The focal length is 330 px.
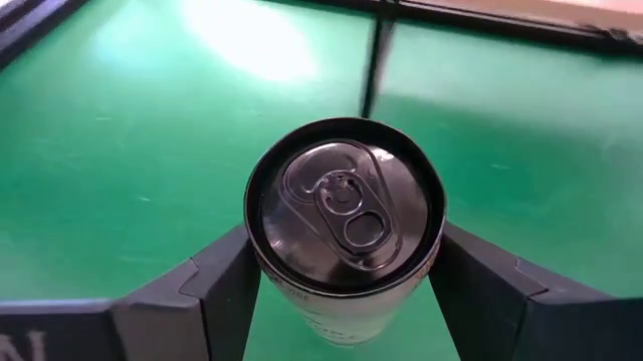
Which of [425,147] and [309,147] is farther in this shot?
[425,147]

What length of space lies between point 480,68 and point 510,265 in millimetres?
400

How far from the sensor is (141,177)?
316mm

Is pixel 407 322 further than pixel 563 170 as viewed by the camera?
No

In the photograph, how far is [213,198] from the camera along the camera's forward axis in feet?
1.00

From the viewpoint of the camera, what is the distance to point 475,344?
0.254 ft

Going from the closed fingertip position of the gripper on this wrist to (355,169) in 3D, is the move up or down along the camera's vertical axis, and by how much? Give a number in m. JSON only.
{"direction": "up", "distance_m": 0.021}

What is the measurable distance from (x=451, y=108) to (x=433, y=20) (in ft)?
0.52

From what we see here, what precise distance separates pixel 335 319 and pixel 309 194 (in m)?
0.04

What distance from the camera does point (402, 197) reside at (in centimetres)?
9.1

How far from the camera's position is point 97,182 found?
0.31 m

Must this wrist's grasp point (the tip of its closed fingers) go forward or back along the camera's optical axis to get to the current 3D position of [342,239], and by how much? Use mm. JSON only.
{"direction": "back", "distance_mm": 26}

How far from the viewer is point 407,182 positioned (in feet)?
0.30

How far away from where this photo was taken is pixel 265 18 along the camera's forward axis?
1.492 ft

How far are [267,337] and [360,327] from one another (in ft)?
0.54

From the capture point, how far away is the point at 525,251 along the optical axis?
0.28m

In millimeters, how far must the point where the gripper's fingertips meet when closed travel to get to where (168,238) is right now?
228

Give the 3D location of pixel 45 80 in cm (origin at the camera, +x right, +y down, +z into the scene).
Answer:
(-33.0, -12.0, 38.9)

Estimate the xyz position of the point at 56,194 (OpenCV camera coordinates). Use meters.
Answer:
(-0.250, 0.013, 0.307)

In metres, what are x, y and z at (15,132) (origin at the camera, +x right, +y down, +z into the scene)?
(-0.326, -0.051, 0.347)

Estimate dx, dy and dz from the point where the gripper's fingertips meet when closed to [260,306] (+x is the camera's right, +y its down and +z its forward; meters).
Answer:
(-0.058, 0.081, 0.149)

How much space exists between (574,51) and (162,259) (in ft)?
1.76

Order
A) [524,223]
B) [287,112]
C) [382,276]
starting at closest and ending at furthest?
[382,276] < [524,223] < [287,112]

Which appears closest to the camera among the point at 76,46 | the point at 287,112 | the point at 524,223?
the point at 524,223

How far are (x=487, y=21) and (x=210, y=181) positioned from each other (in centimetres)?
40.5

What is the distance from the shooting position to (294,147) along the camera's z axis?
99 millimetres

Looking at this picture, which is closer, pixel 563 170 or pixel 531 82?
pixel 563 170
